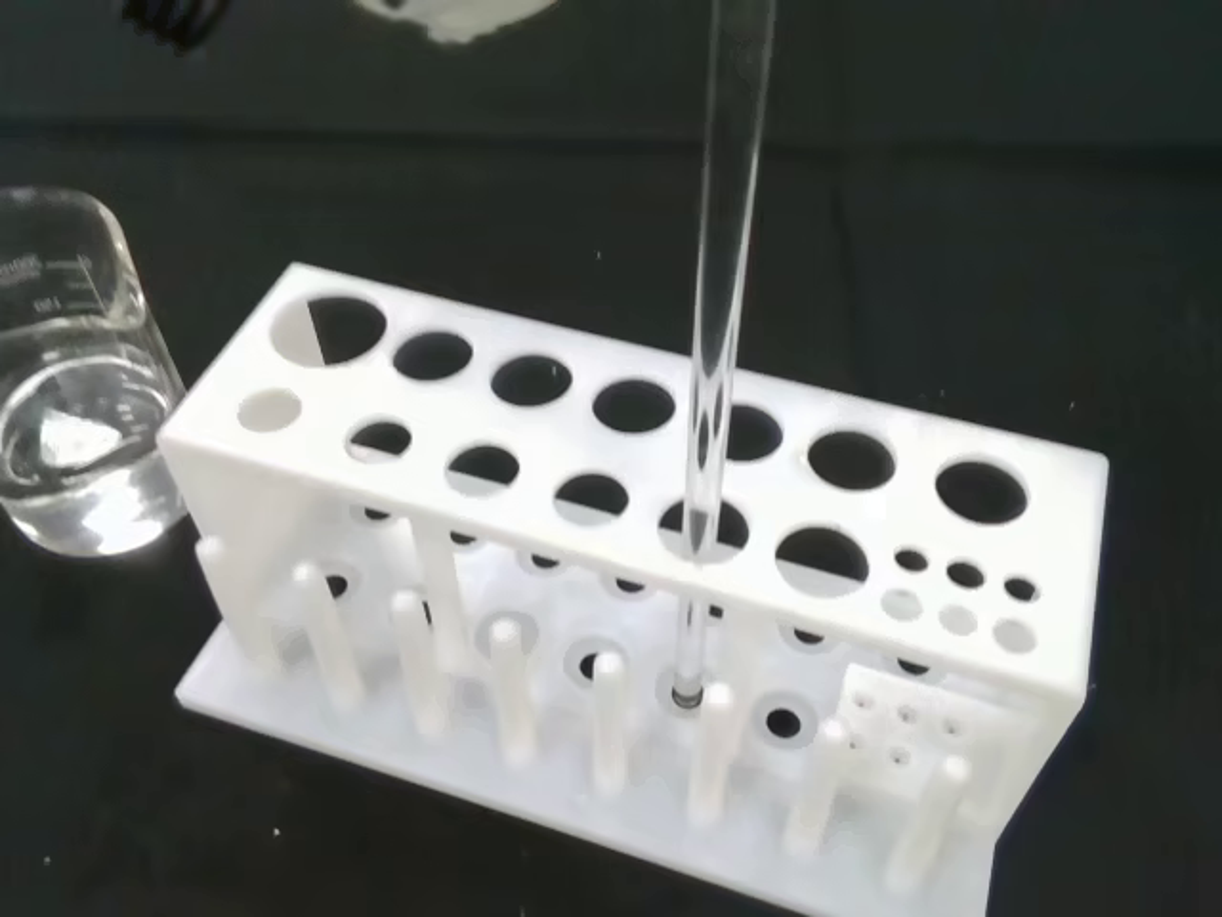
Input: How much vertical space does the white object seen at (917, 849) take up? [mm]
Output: 69
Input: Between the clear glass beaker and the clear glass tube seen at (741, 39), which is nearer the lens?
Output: clear glass tube
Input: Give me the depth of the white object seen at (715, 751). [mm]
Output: 281
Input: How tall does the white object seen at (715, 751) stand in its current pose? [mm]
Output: 71
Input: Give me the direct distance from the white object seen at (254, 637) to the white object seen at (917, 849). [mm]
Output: 182
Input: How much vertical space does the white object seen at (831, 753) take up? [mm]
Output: 65
